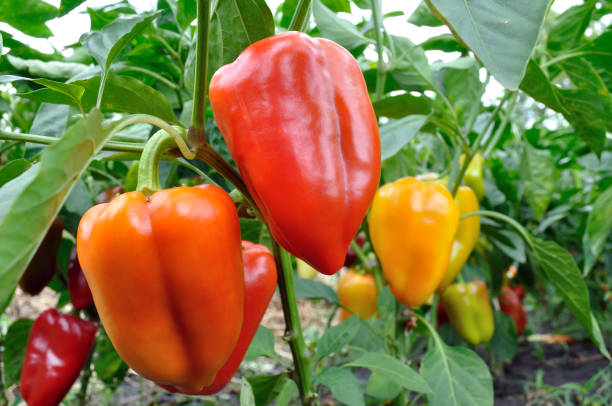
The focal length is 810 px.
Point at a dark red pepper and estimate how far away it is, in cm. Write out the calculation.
Position in the image: (252, 309)
Edges: (212, 393), (268, 251)
Apparent span = sqrt((268 - 212)^2 + (393 - 251)^2) = 153 px
Physical span: about 8.9 cm
Distance from the camera = focal length * physical span / apparent span = 810 * 8.9 / 153 = 47.1 cm
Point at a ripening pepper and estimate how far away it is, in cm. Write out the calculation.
Position in the image: (301, 140)
Edges: (273, 36), (337, 270)
Apparent span = sqrt((337 - 273)^2 + (270 - 36)^2) = 243 px
Physical span: about 11.8 cm
Distance from the camera = focal length * physical span / apparent span = 810 * 11.8 / 243 = 39.3 cm
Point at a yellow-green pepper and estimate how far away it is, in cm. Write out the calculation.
Position in the image: (470, 311)
Edges: (458, 283), (483, 343)
Apparent span = sqrt((483 - 458)^2 + (343 - 283)^2) = 65 px
Physical span: about 6.9 cm
Distance from the camera = focal length * physical span / apparent span = 810 * 6.9 / 65 = 86.0 cm
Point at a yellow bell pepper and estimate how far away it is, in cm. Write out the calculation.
Position in the image: (413, 236)
Edges: (413, 178), (413, 305)
Apparent span = 305 - 178 = 127 px
Physical span: about 9.4 cm
Distance from the camera = focal length * physical span / apparent span = 810 * 9.4 / 127 = 60.0 cm
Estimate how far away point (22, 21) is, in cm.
66.7
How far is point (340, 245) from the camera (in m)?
0.386
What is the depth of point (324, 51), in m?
0.406
